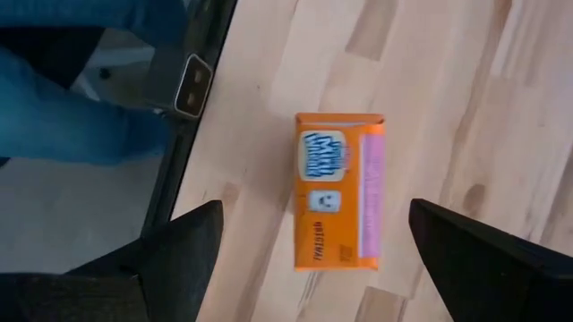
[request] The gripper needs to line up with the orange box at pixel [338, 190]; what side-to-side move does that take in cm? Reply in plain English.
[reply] I'd say 0.9 centimeters right.
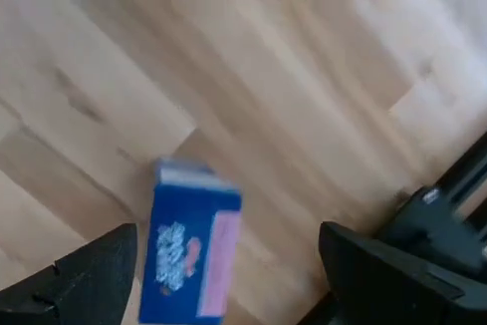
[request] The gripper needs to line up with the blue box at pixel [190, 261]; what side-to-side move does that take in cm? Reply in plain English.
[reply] I'd say 1.6 centimeters left.
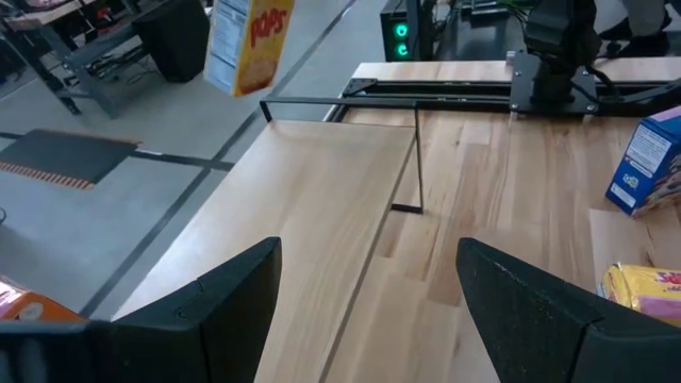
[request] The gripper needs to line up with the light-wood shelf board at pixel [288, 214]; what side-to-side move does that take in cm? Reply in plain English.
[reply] I'd say 6.3 centimeters left.
